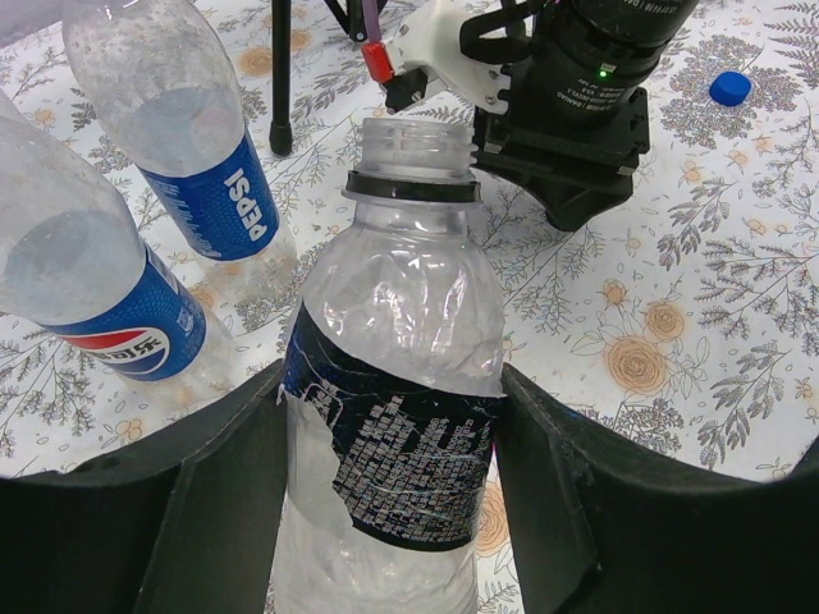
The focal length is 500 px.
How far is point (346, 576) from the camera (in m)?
0.119
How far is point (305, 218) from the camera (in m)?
0.385
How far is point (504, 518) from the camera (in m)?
0.295
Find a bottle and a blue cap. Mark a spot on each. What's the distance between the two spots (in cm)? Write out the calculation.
Bottle: pixel (390, 386), depth ~ 9.9 cm
Blue cap: pixel (730, 90), depth ~ 42.8 cm
Offset across the image ~ 35.3 cm
Depth offset = 42.8 - 9.9 = 32.9 cm
Straight-line distance = sqrt(offset across the image**2 + depth offset**2) = sqrt(35.3**2 + 32.9**2) = 48.3 cm
